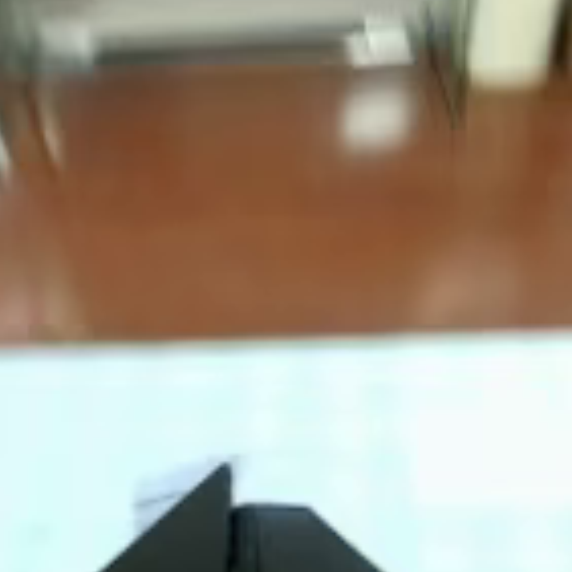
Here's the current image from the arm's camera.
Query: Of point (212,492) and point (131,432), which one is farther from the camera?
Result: point (131,432)
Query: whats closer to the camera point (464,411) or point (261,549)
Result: point (261,549)
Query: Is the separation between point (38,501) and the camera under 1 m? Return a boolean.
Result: True
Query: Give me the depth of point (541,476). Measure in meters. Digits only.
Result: 0.753
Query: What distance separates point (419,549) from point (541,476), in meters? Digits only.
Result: 0.123
